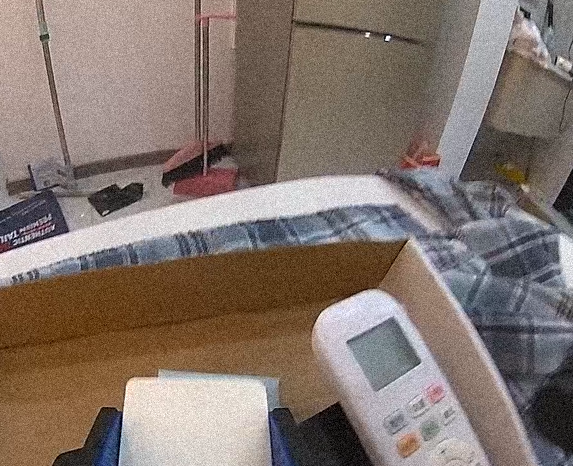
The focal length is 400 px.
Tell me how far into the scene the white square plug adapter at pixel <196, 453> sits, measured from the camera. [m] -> 0.095 m
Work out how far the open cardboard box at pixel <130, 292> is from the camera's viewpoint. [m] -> 0.150 m
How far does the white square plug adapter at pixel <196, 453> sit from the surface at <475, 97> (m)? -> 1.743 m
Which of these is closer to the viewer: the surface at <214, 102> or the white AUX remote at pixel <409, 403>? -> the white AUX remote at pixel <409, 403>
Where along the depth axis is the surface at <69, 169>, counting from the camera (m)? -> 1.348 m
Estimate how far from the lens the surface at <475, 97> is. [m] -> 1.479 m
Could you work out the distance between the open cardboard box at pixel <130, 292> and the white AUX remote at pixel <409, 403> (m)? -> 0.114 m
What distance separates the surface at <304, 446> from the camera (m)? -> 0.092 m
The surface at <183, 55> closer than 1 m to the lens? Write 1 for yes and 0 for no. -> 0
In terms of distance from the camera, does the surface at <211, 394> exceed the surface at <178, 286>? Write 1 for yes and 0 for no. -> 0
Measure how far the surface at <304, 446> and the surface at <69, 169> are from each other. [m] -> 1.530 m
